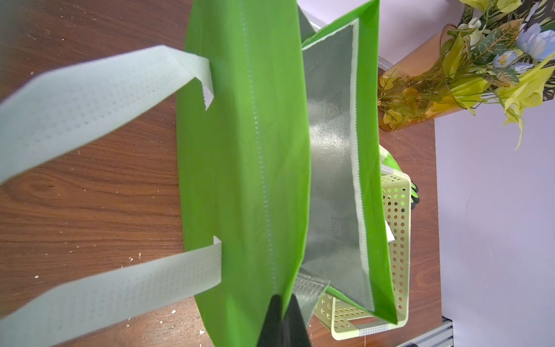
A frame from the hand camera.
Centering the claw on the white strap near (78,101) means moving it 8 centimeters to the left and 8 centimeters up.
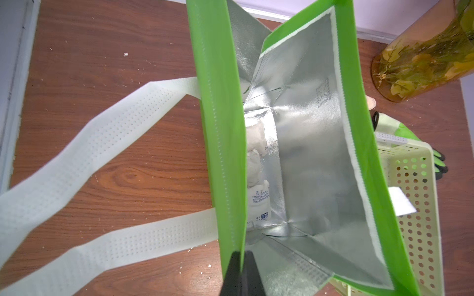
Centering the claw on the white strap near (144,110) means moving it 6 centimeters to the left and 6 centimeters up.
